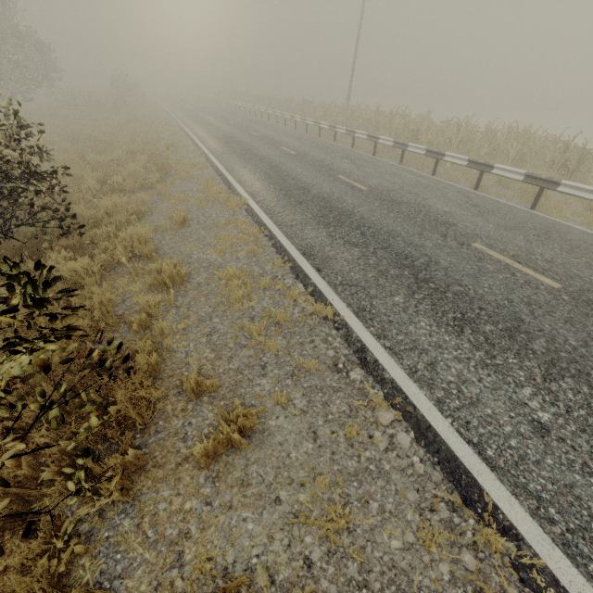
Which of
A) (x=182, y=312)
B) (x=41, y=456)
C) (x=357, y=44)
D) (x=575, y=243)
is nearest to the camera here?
(x=41, y=456)

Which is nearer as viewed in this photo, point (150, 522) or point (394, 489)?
point (150, 522)

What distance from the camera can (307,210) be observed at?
788 cm

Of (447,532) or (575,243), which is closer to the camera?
(447,532)

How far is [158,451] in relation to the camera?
2961mm

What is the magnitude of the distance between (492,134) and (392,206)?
987 centimetres

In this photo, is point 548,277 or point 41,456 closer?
point 41,456

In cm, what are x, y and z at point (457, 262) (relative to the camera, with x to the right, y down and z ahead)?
(306, -64, 564)

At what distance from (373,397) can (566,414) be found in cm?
198

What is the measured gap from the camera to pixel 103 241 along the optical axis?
6.39 metres

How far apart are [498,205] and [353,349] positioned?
7.67 meters

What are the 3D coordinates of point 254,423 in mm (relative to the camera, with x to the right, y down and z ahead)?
(-424, 1282, 2982)

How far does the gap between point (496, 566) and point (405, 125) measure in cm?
1735

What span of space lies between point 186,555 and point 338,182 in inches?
386

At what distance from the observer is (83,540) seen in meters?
2.40

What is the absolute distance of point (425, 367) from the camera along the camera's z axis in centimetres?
366

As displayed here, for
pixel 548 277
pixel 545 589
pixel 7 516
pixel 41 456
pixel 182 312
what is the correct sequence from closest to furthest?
pixel 545 589, pixel 7 516, pixel 41 456, pixel 182 312, pixel 548 277

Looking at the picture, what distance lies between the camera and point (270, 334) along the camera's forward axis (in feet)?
14.3

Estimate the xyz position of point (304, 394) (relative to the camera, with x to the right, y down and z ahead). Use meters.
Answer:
(0.09, 1.16, 3.53)

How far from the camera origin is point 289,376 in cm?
374

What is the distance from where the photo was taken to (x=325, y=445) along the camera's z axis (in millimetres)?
3041

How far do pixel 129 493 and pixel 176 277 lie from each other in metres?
3.17

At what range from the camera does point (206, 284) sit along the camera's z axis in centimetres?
536
